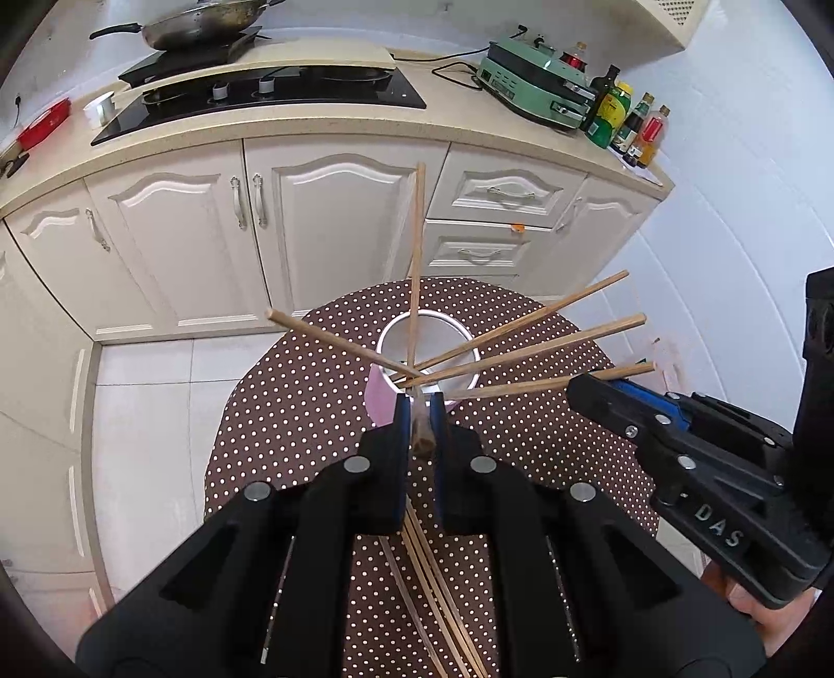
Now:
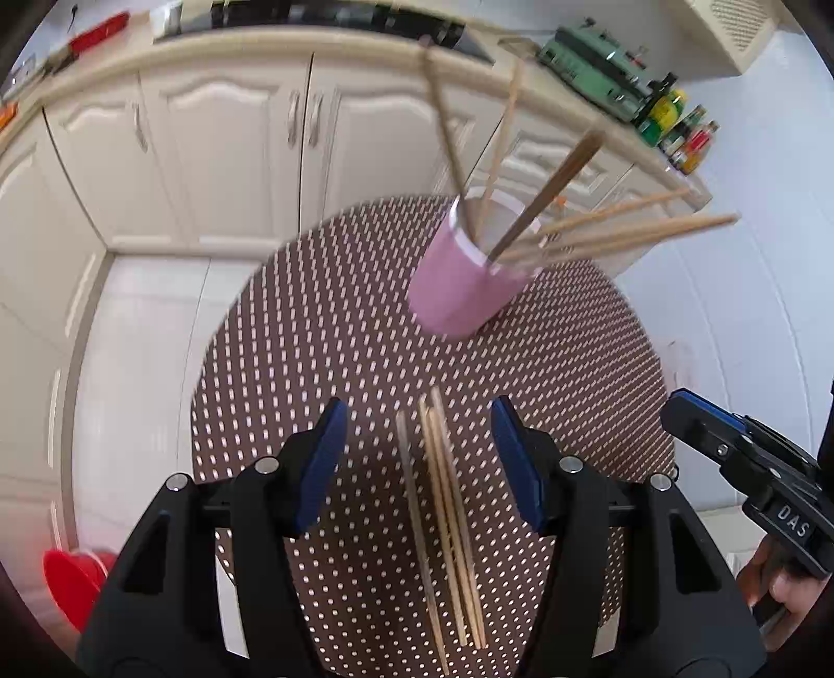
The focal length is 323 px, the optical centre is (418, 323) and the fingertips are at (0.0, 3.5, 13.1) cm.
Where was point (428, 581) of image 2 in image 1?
[424, 634]
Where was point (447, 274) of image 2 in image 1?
[386, 398]
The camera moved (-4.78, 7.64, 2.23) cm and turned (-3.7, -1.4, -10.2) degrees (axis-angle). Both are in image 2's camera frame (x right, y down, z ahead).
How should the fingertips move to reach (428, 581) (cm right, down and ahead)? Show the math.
Match in image 1: (424, 634)
Lens distortion: too large to triangulate
Depth by eye ~ 18.9 cm
Right of the camera ~ 0.8 cm
Down from the camera ~ 19.9 cm
Offset = (right, down, depth) - fingertips = (0.8, 19.9, 18.9) - (0.0, 3.5, 13.1) = (0.8, 16.4, 5.8) cm
Between the fingers? no
